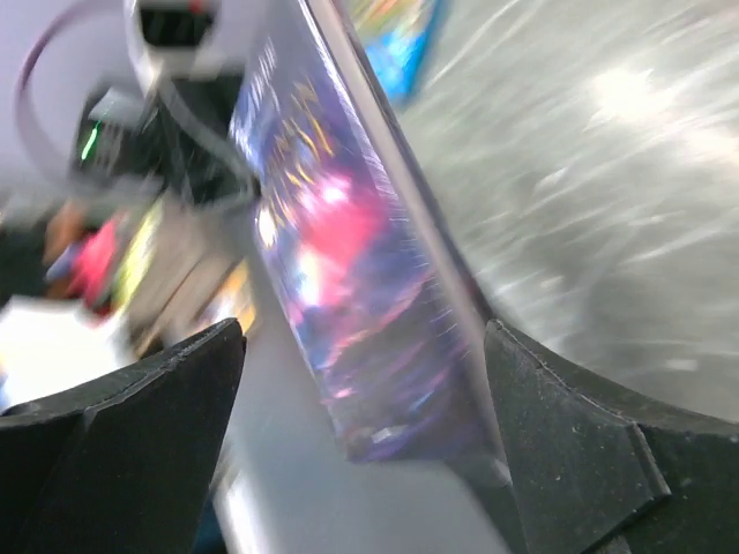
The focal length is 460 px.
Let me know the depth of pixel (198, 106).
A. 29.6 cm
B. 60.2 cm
A
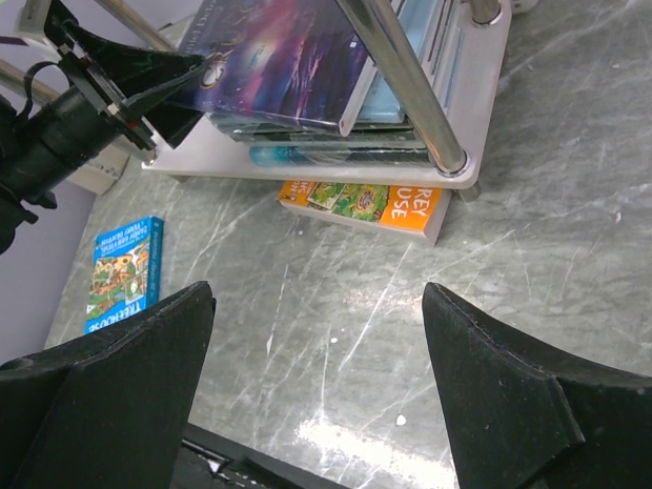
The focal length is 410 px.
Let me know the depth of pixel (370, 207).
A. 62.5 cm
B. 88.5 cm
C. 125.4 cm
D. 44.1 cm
D
